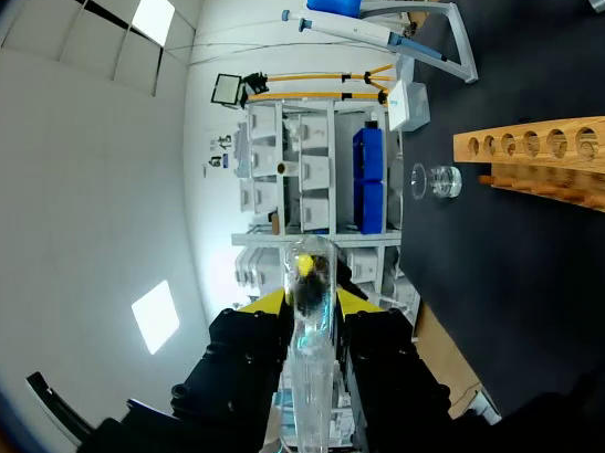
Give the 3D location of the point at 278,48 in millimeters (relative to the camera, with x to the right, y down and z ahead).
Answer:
(-292, -1940, 2004)

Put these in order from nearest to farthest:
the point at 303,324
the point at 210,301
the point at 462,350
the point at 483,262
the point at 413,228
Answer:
the point at 303,324 → the point at 483,262 → the point at 462,350 → the point at 413,228 → the point at 210,301

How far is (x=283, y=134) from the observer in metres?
1.864

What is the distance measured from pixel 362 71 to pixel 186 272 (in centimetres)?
303.1

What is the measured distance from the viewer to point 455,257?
0.379 metres

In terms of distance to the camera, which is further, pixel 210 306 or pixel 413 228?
pixel 210 306

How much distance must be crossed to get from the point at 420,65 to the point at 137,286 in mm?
2426

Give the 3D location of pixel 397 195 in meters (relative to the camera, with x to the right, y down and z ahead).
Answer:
(0.878, -0.282, 2.022)

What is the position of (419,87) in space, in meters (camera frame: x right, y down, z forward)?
(0.273, -0.319, 0.423)

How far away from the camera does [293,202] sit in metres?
2.272

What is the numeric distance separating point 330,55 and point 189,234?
8.572 ft

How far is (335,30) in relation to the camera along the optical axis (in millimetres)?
216

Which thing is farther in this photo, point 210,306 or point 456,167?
point 210,306

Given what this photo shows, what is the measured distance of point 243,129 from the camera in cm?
224.6

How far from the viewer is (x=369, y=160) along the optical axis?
5.503 feet

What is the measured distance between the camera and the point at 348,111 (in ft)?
6.716

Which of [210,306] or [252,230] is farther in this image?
[210,306]

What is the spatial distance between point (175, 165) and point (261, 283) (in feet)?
5.224

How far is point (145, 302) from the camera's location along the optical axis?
5.704 feet

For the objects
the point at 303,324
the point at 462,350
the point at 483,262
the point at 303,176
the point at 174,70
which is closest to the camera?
the point at 303,324

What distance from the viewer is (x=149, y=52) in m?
1.407

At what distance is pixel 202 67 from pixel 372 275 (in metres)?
2.920

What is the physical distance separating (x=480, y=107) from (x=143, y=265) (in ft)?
8.021
